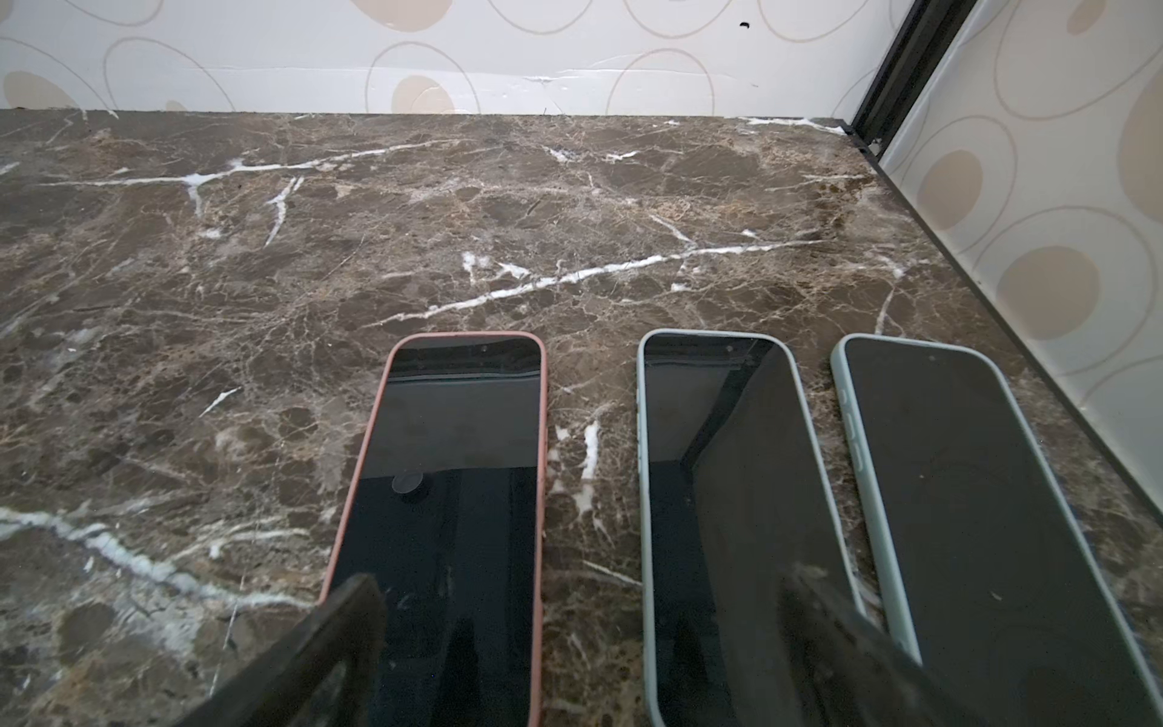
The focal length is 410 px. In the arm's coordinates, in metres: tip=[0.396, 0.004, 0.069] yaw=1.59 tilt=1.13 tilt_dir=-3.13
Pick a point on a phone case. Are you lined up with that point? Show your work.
Phone case: pixel (543, 428)
Going straight down, the gripper lands at: (574, 628)
Error right in the image ≈ -0.014 m
Error up in the image ≈ 0.069 m
Image right, in the arm's axes = (cos(yaw), sin(yaw)) = (cos(1.59), sin(1.59)) = (-0.019, 1.000)
Image up, in the arm's axes = (-sin(yaw), cos(yaw)) = (-1.000, -0.019)
Move = error right × image right + error up × image up = -0.014 × (-0.019, 1.000) + 0.069 × (-1.000, -0.019) = (-0.069, -0.015) m
New position = tip + move = (0.396, 0.004) + (-0.069, -0.015) = (0.327, -0.011) m
Length of the move = √((-0.069)² + (-0.015)²) = 0.071 m
Lined up (within 0.02 m)? 0.071 ≥ 0.02, so no
